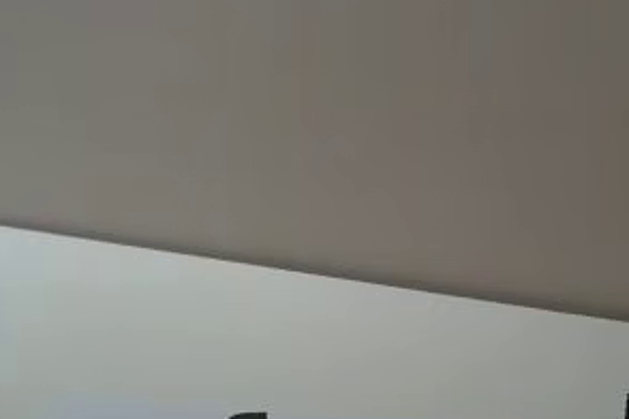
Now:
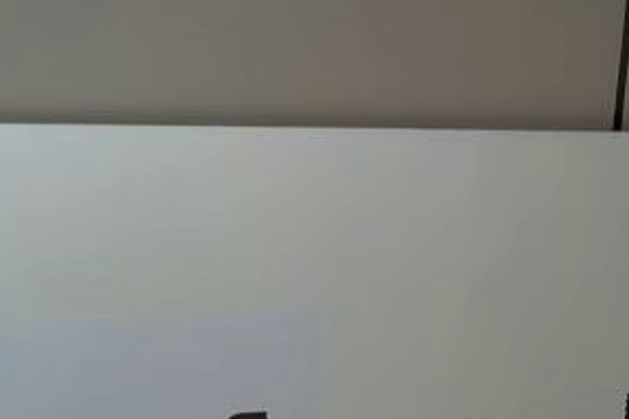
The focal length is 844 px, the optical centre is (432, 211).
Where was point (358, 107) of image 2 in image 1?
[495, 280]
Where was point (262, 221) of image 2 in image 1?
[406, 356]
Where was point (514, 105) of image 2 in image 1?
[627, 295]
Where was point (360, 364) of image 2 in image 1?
out of view
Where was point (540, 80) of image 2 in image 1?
out of view
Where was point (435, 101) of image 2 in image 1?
[560, 283]
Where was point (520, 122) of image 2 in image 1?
out of view
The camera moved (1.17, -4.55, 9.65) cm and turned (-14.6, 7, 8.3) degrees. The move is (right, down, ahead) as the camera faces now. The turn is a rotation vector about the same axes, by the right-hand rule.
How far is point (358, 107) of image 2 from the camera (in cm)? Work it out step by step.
Match in image 1: (495, 280)
Lens distortion: small
Corrected for the turn = (495, 280) rotated by (14.6, -7, -8.3) degrees = (385, 61)
Shift in y = 61 − 107 = -46 px
Pixels from centre = 61 − 211 = -150 px
Depth = (focal length × move down − pixels from centre × move ahead) ÷ shift = (844 × (-4.55) − (-150) × 9.65) ÷ (-46) = (-3840.2 − (-1447.5)) ÷ (-46) = -2392.7 ÷ (-46) = 52.0 cm
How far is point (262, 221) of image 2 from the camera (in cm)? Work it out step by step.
Match in image 1: (406, 356)
Lens distortion: small
Corrected for the turn = (406, 356) rotated by (14.6, -7, -8.3) degrees = (308, 150)
Shift in y = 150 − 221 = -71 px
Pixels from centre = 150 − 211 = -61 px
Depth = (focal length × move down − pixels from centre × move ahead) ÷ shift = (844 × (-4.55) − (-61) × 9.65) ÷ (-71) = (-3840.2 − (-588.65)) ÷ (-71) = -3251.55 ÷ (-71) = 45.8 cm
